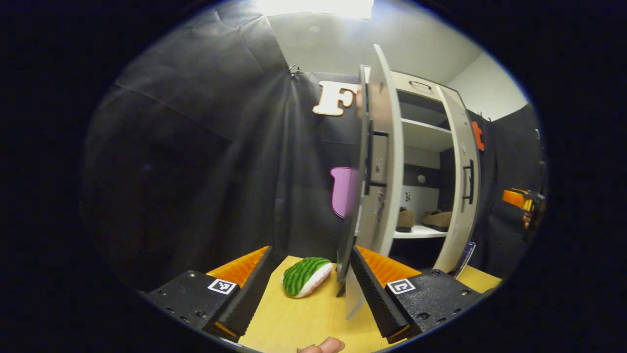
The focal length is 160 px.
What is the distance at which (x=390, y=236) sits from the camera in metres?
0.20

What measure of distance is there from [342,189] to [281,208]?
0.31 m

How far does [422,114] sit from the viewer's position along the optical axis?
1.914 ft

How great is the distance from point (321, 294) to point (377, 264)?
52.7cm

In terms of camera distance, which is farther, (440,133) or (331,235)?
(331,235)

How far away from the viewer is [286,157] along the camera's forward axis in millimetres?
777

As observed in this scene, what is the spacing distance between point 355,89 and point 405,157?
0.54 meters

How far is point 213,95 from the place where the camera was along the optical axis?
317 mm

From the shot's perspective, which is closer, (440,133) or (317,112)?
(440,133)

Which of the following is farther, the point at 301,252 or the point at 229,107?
the point at 301,252

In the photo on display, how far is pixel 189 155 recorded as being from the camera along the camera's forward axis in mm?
289

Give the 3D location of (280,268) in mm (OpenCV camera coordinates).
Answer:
(-158, 507, 636)

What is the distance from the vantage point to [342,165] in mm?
765

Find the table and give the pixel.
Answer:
[294,323]

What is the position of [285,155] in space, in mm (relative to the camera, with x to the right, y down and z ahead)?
(-138, -130, 775)

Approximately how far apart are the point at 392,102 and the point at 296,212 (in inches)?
27.61

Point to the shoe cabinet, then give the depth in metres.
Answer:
(416, 88), 0.464 metres

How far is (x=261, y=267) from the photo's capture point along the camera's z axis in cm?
10.1

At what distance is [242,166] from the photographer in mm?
523

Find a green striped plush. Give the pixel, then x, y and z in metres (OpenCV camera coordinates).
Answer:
(303, 277), at (-0.032, 0.395, 0.445)
